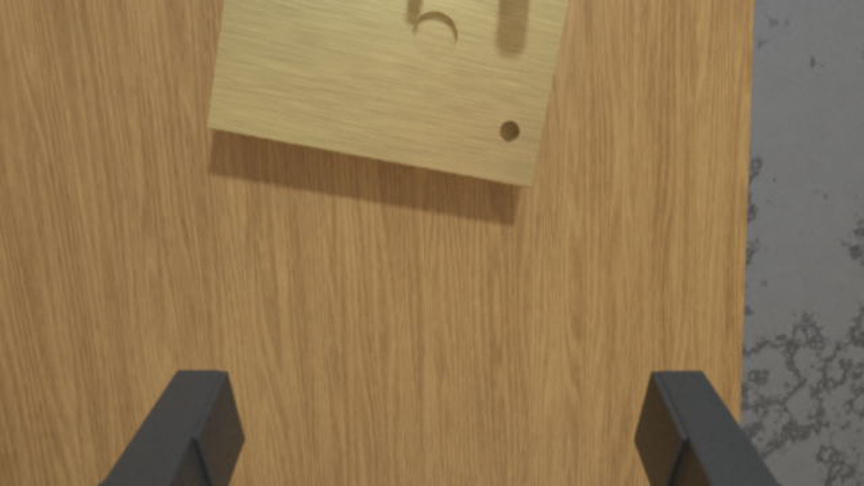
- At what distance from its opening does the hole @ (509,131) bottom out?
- Around 15 mm
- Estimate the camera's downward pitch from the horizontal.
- Around 78 degrees
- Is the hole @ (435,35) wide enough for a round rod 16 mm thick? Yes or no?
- Yes
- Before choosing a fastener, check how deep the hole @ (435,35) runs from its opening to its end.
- Around 4 mm
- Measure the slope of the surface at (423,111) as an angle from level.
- Around 0 degrees
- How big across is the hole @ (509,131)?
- Around 13 mm
